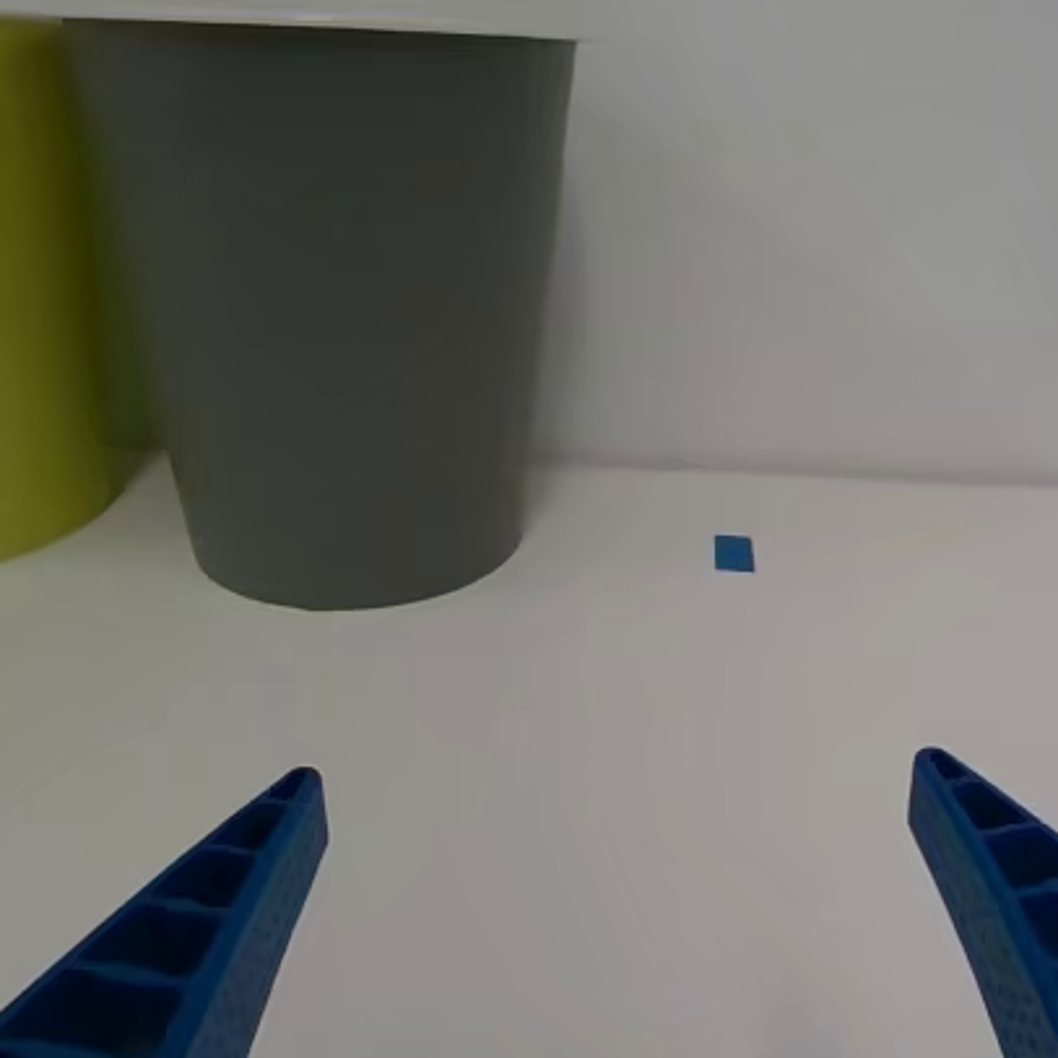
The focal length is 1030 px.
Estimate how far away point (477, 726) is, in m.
0.365
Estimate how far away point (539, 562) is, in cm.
48.5
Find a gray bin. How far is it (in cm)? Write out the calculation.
Pixel: (339, 302)
Endpoints: (140, 310), (540, 327)
Size in pixels = √((540 − 140)² + (327 − 310)²) = 400 px
Physical size ≈ 15.9 cm
Distance from the camera = focal length × physical size / size in pixels = 1030 × 15.9 / 400 = 40.9 cm
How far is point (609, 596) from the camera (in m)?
0.458
